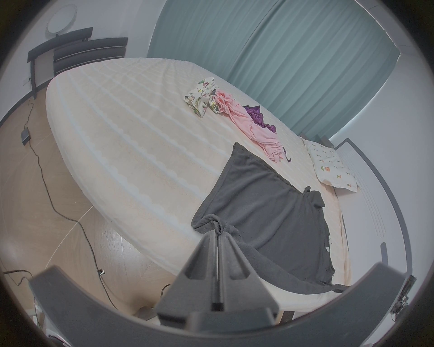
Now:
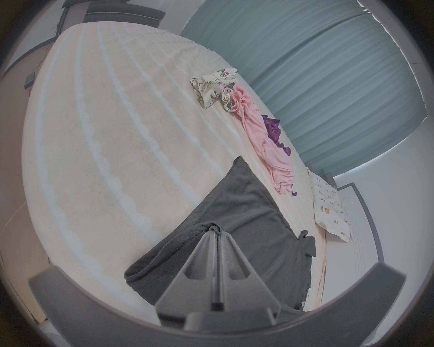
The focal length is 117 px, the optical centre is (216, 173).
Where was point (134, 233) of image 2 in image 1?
[191, 195]
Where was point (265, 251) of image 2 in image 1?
[274, 200]
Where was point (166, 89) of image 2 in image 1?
[172, 112]
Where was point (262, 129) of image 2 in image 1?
[247, 118]
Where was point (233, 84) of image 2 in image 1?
[214, 90]
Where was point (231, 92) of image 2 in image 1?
[215, 98]
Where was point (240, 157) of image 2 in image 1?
[236, 143]
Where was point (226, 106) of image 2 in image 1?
[215, 110]
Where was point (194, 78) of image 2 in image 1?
[186, 97]
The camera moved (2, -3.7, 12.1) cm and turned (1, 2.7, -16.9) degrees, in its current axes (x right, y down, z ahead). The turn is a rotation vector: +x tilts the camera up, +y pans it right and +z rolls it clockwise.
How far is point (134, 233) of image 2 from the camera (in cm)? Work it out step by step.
Match in image 1: (191, 195)
Lens distortion: too large to triangulate
Depth ~ 10.6 cm
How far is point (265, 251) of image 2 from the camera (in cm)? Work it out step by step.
Match in image 1: (274, 200)
Lens distortion: too large to triangulate
Depth ~ 21.5 cm
